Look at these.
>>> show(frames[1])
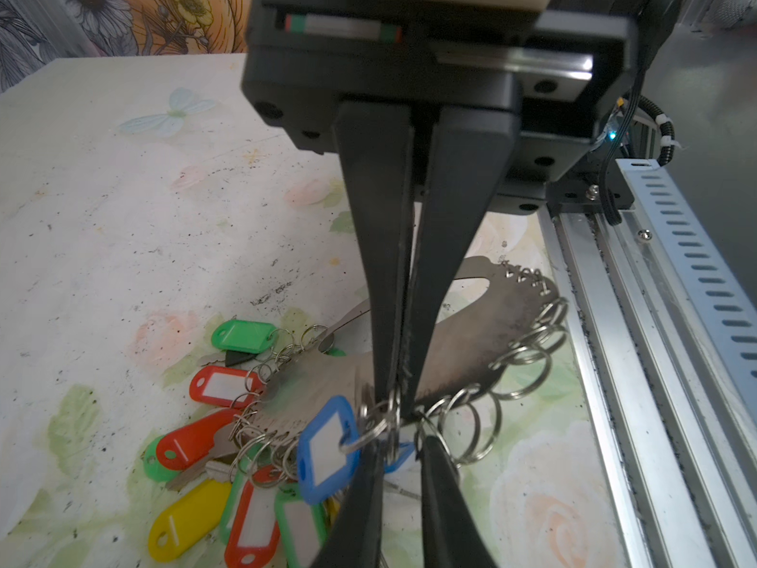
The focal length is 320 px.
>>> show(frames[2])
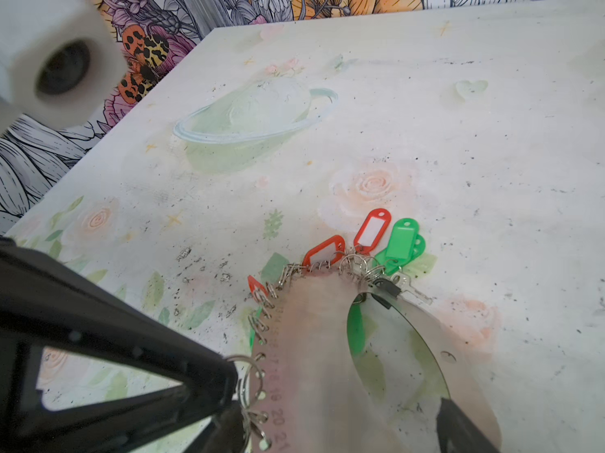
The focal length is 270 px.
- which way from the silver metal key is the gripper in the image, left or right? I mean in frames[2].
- left
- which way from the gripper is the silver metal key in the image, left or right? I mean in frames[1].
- left
